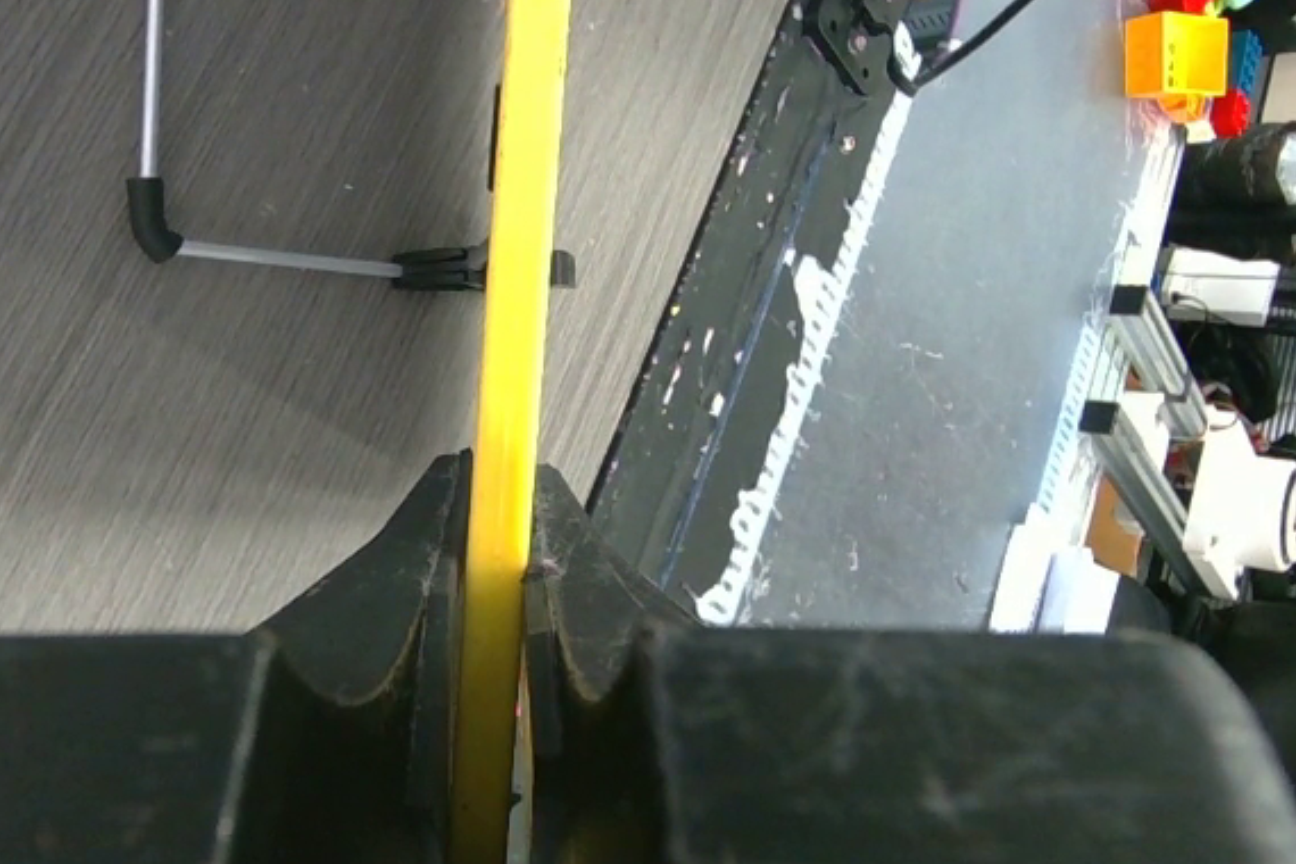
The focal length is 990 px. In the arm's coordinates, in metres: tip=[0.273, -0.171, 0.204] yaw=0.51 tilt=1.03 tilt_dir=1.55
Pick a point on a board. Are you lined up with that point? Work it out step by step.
Board: pixel (501, 517)
Spot straight below the gripper: (90, 403)
Offset right in the picture ≈ -0.028 m, ignoring height (the point only appears right of the landing spot because of the viewpoint)
Offset up in the picture ≈ 0.003 m
Picture right, in the arm's axes = (cos(yaw), sin(yaw)) = (cos(0.51), sin(0.51)) = (0.873, 0.488)
Picture up, in the arm's axes = (-sin(yaw), cos(yaw)) = (-0.488, 0.873)
Move = offset right * picture right + offset up * picture up = -0.028 * (0.873, 0.488) + 0.003 * (-0.488, 0.873) = (-0.026, -0.011) m
Target = tip + move = (0.273, -0.171) + (-0.026, -0.011) = (0.247, -0.182) m
Length of the move = sqrt((-0.026)^2 + (-0.011)^2) = 0.028 m
Lined up (within 0.02 m)? 0.028 >= 0.02, so no
